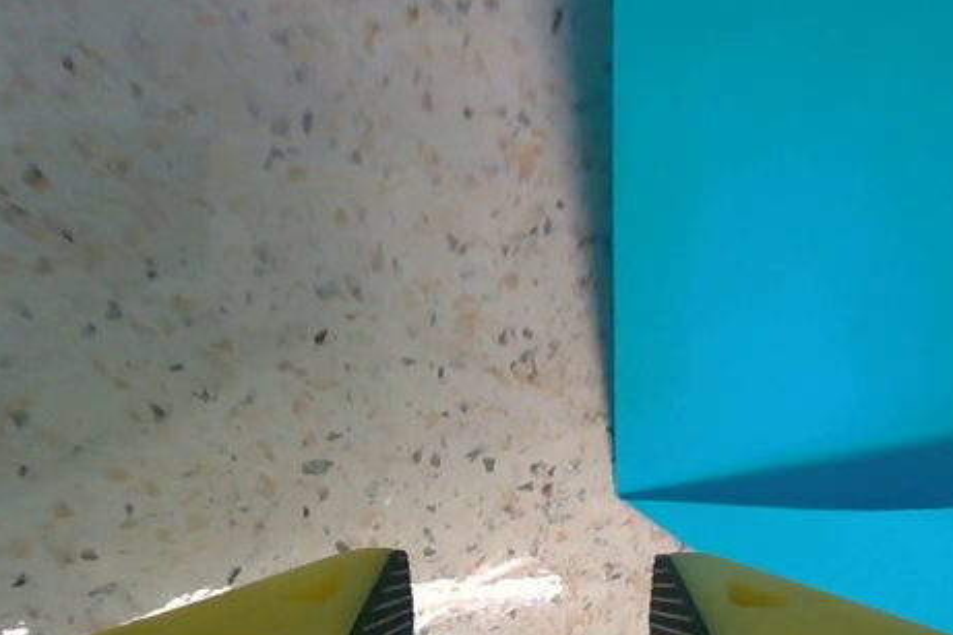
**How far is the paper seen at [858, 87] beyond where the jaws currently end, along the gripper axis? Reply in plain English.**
About 7.1 cm, forward only.

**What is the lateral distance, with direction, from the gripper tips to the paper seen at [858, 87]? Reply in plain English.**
From here, 5.5 cm right.

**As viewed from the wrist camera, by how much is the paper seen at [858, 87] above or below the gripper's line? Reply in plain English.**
Roughly 4.2 cm up.

